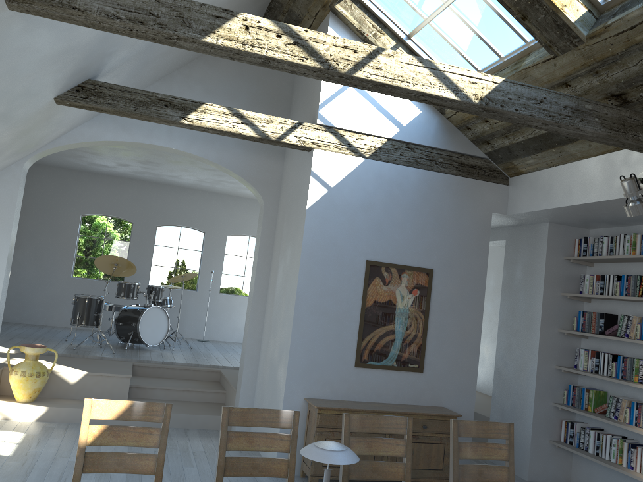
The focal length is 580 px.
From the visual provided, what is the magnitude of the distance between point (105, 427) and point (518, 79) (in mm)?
4078

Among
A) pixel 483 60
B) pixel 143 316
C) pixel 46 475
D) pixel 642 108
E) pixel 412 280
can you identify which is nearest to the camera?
pixel 642 108

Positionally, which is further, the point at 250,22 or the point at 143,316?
the point at 143,316

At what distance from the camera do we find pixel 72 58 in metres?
4.47

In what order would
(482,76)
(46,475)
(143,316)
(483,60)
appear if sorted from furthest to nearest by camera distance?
(143,316)
(483,60)
(46,475)
(482,76)

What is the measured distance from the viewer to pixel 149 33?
341 cm

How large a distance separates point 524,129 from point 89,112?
4333 millimetres

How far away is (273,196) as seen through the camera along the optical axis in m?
6.82

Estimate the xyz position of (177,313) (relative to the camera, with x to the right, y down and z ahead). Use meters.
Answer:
(-2.82, 1.41, 11.43)

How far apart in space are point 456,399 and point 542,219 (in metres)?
2.12

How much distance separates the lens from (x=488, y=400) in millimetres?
8369

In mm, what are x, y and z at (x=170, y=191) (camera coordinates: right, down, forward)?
(-2984, -982, 11501)

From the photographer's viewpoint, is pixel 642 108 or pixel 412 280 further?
pixel 412 280

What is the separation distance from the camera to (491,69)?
5389 millimetres

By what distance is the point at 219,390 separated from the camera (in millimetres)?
7489

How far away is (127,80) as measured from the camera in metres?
5.81

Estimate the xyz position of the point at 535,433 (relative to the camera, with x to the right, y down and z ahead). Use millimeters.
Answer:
(2274, 2050, 6247)

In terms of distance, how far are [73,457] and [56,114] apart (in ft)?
10.3

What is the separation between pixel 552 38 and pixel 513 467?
3.04 metres

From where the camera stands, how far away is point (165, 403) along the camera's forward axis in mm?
3263

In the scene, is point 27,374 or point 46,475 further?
point 27,374

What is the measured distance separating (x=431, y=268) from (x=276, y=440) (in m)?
3.03

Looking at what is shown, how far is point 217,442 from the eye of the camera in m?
6.24
